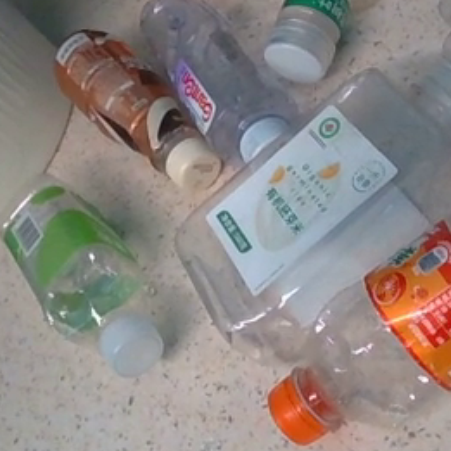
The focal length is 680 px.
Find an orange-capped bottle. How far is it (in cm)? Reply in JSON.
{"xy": [422, 329], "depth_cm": 26.2}
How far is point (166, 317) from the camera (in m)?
0.41
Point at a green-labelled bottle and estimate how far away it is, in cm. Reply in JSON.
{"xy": [78, 268], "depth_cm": 38.2}
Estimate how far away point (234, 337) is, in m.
0.32
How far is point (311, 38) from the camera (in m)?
0.39
